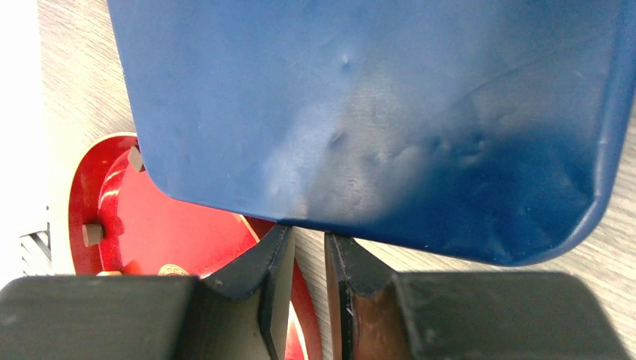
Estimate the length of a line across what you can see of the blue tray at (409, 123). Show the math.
Real size: about 17.8 cm
Edge pixels: (138, 132), (625, 132)
Apparent size = 625 - 138 = 487 px
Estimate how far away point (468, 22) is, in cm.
8.0
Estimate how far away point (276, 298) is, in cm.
8.3
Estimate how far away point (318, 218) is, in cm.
11.8
